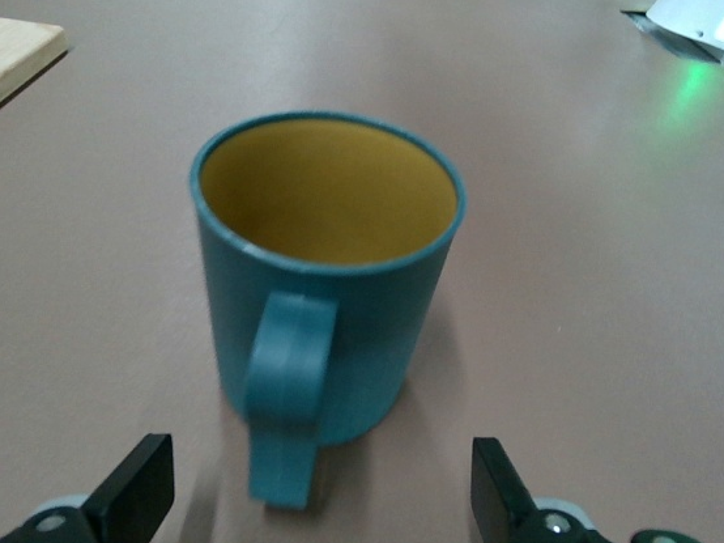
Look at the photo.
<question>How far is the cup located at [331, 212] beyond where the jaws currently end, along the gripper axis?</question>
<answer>Around 4.1 cm to go.</answer>
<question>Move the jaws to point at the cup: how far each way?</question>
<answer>0.0 cm to the right and 7.5 cm up in the end effector's frame.</answer>
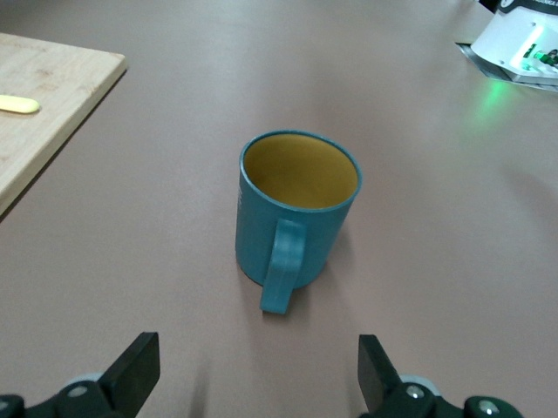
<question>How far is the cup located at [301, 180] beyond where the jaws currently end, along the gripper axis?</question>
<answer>Around 11.1 cm to go.</answer>
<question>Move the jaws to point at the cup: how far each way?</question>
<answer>2.6 cm to the right and 7.8 cm up in the end effector's frame.</answer>
